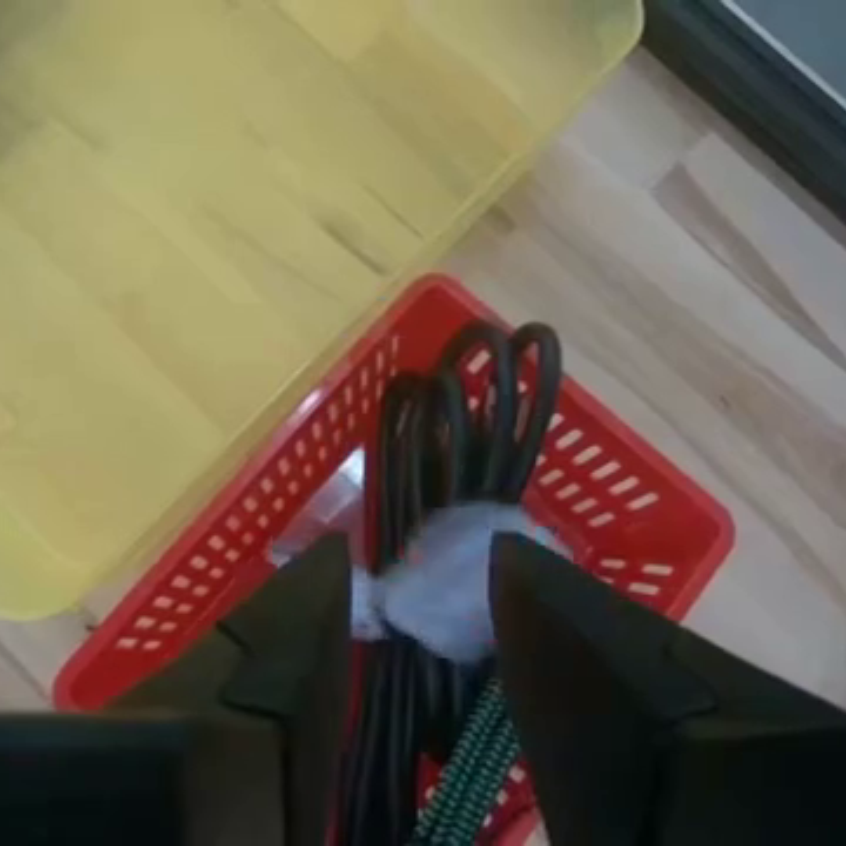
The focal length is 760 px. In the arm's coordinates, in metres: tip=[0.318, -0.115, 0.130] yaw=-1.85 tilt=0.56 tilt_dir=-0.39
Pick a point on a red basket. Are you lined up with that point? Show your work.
Red basket: pixel (628, 508)
Going straight down, the gripper lands at: (351, 570)
Offset right in the image ≈ 0.082 m
Offset up in the image ≈ 0.018 m
Image right, in the arm's axes = (cos(yaw), sin(yaw)) = (cos(-1.85), sin(-1.85)) = (-0.276, -0.961)
Image up, in the arm's axes = (-sin(yaw), cos(yaw)) = (0.961, -0.276)
Move = offset right × image right + offset up × image up = 0.082 × (-0.276, -0.961) + 0.018 × (0.961, -0.276) = (-0.005, -0.084) m
Target = tip + move = (0.318, -0.115) + (-0.005, -0.084) = (0.313, -0.199) m
Length of the move = √((-0.005)² + (-0.084)²) = 0.084 m
Lined up (within 0.02 m)? 0.084 ≥ 0.02, so no
